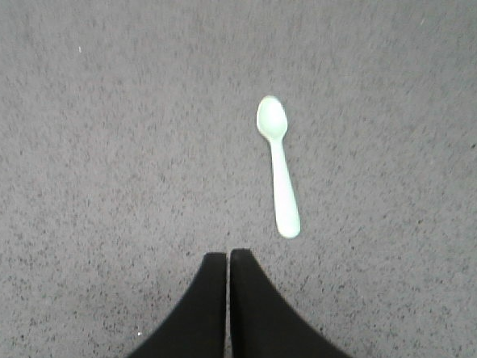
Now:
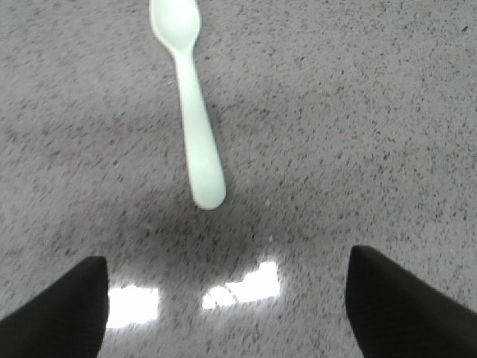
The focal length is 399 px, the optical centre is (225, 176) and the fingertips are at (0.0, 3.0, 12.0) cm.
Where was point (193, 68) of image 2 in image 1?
[282, 151]
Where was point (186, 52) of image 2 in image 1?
[277, 141]
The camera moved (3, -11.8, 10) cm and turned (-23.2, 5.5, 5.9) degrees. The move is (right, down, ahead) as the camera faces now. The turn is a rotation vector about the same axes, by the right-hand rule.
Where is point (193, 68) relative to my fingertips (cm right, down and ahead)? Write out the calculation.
Same point in image 1: (282, 151)
Lens distortion: small
With the camera's turn undone = (282, 151) rotated by (23.2, -5.5, -5.9) degrees = (235, -29)
Disparity in y = -29 - 68 = -97 px
Pixels from centre = -29 - 176 = -205 px
Depth = (focal length · move down - pixels from centre · move ahead) / disparity = (399 · (-11.8) - (-205) · 10) / (-97) = (-4708.2 - (-2050)) / (-97) = -2658.2 / (-97) = 27.4 cm
Right of the camera = (x - centre x) · depth / focal length = (193 - 225) · 27.4 / 399 = -2.2 cm
Down from the camera = (y - centre y) · depth / focal length = (68 - 176) · 27.4 / 399 = -7.4 cm
Offset = (right, down, depth) - fingertips = (-2.2, -7.4, 27.4) - (0.0, 3.0, 12.0) = (-2.2, -10.4, 15.4) cm
If I closed now, would that point be between the fingertips? no
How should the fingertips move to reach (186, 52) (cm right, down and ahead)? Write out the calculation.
Same point in image 1: (277, 141)
Lens distortion: small
With the camera's turn undone = (277, 141) rotated by (23.2, -5.5, -5.9) degrees = (229, -41)
Disparity in y = -41 - 52 = -93 px
Pixels from centre = -41 - 176 = -217 px
Depth = (focal length · move down - pixels from centre · move ahead) / disparity = (399 · (-11.8) - (-217) · 10) / (-93) = (-4708.2 - (-2170)) / (-93) = -2538.2 / (-93) = 27.3 cm
Right of the camera = (x - centre x) · depth / focal length = (186 - 225) · 27.3 / 399 = -2.7 cm
Down from the camera = (y - centre y) · depth / focal length = (52 - 176) · 27.3 / 399 = -8.5 cm
Offset = (right, down, depth) - fingertips = (-2.7, -8.5, 27.3) - (0.0, 3.0, 12.0) = (-2.7, -11.5, 15.3) cm
If I closed now, would that point be between the fingertips? no
